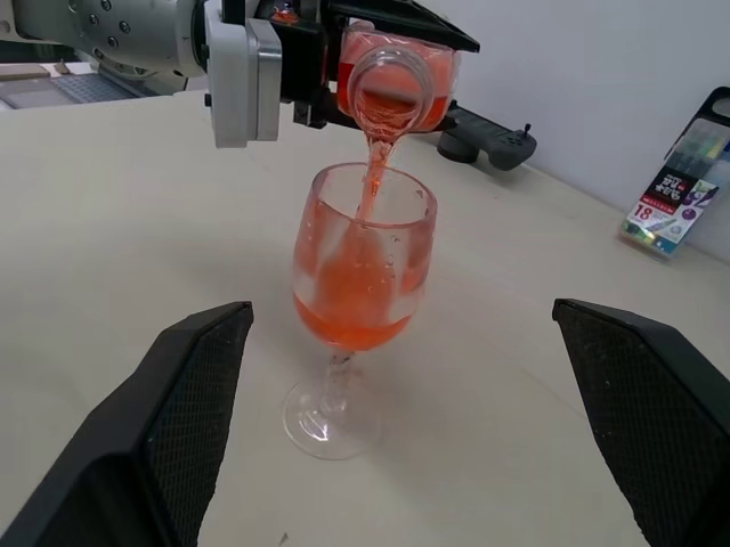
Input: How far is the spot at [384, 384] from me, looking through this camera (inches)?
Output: 12.8in.
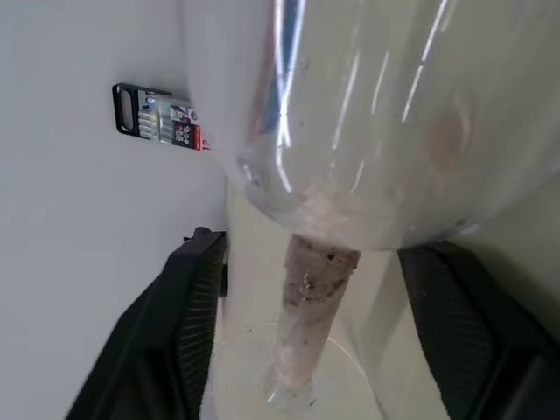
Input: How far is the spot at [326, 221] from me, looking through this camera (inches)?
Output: 3.1in.
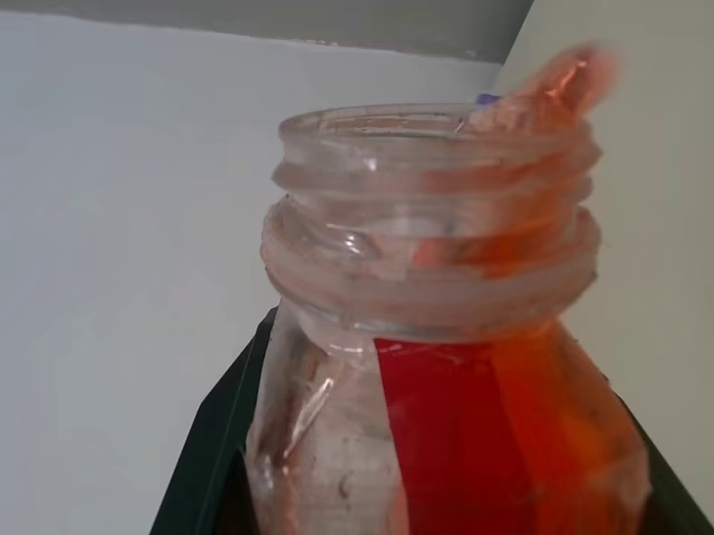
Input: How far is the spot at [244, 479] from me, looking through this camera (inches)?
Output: 2.5in.
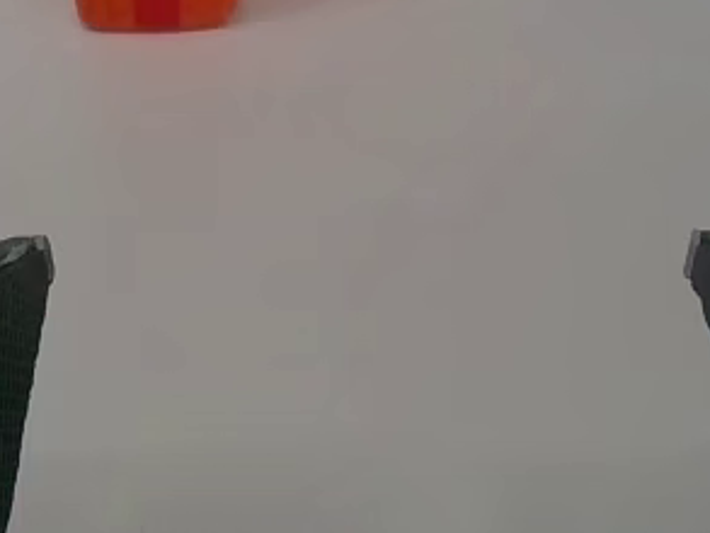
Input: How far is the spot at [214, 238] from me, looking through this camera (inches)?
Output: 6.9in.
